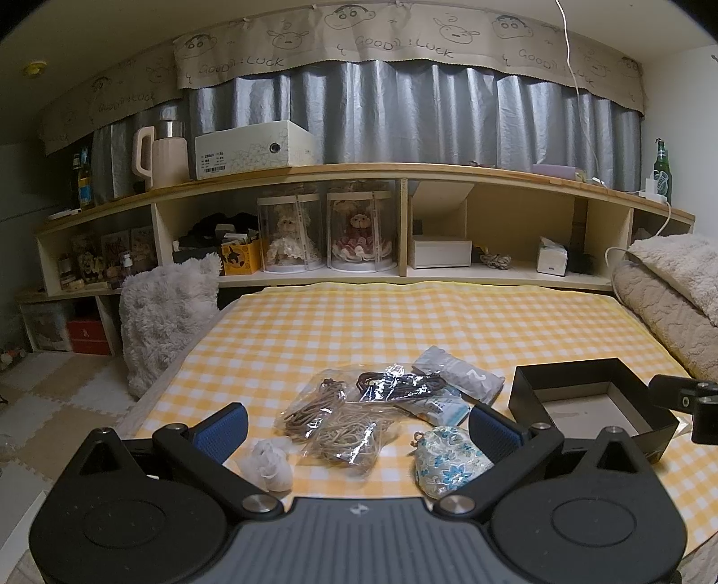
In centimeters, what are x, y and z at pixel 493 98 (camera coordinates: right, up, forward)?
(46.5, 78.8, 88.3)

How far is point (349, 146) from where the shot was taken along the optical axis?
3.201ft

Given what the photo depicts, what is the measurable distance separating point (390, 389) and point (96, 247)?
1.369m

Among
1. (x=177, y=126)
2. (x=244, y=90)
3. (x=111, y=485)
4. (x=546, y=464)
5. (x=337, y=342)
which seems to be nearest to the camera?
(x=111, y=485)

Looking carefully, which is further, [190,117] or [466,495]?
[190,117]

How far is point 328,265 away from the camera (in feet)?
3.097

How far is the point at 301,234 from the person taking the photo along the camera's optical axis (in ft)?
2.939

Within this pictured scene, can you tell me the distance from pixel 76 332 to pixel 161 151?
838 millimetres

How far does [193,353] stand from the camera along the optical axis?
538 millimetres

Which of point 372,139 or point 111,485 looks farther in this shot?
point 372,139

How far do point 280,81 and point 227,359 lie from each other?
981mm

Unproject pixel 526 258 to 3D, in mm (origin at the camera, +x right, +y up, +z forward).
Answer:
(575, 239, 1029)

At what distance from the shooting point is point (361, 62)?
0.853 m

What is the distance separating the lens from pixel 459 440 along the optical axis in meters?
0.351

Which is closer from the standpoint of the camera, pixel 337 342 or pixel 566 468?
pixel 566 468

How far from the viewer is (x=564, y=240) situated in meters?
1.004

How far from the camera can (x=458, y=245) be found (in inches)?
35.39

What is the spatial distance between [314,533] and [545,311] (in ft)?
2.603

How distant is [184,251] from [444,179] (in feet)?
2.493

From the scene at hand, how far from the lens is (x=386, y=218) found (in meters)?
0.860

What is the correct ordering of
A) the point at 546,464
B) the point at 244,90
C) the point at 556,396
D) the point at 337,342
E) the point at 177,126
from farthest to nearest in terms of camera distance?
the point at 244,90 > the point at 177,126 > the point at 337,342 > the point at 556,396 > the point at 546,464

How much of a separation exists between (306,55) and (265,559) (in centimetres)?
123.7

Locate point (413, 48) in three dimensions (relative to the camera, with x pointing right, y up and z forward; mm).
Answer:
(178, 905, 794)
